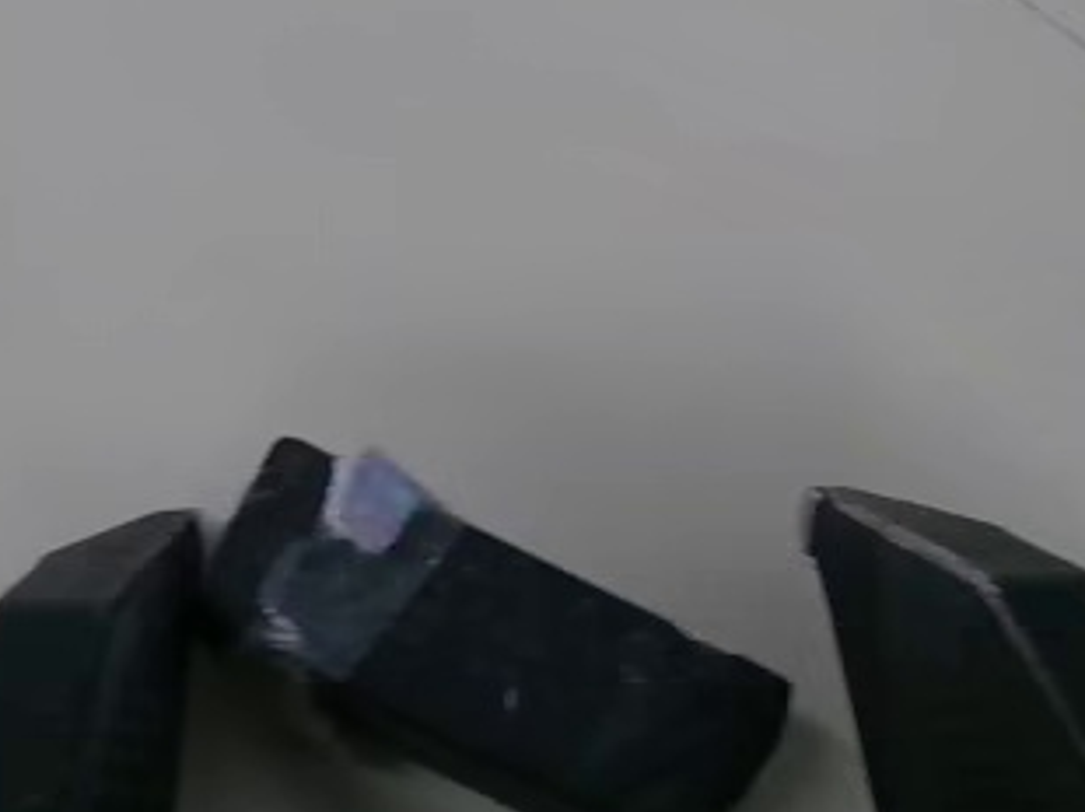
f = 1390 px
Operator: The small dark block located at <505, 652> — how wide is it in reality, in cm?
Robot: 1.6 cm
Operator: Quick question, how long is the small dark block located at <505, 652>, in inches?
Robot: 1.5 in
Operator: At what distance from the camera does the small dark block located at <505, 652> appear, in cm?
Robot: 9.0 cm
